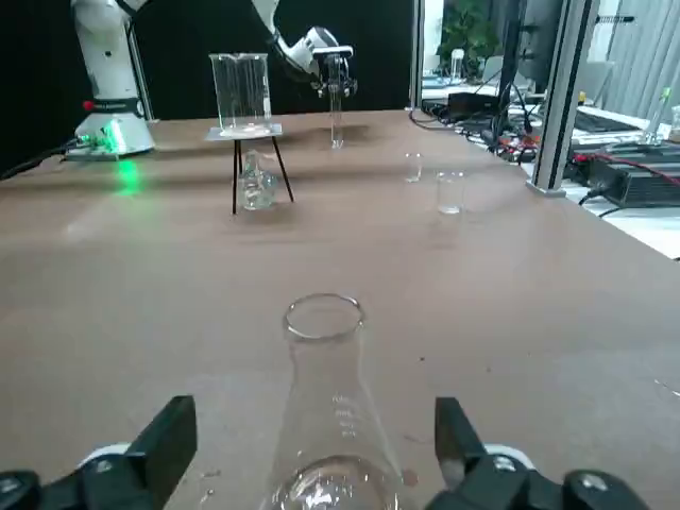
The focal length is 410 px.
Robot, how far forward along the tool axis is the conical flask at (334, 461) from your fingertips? About 10.8 centimeters.
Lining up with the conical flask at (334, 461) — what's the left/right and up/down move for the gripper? Right 0.3 centimeters, down 9.6 centimeters.
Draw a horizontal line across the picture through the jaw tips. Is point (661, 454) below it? Yes.
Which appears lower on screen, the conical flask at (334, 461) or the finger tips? The conical flask at (334, 461).
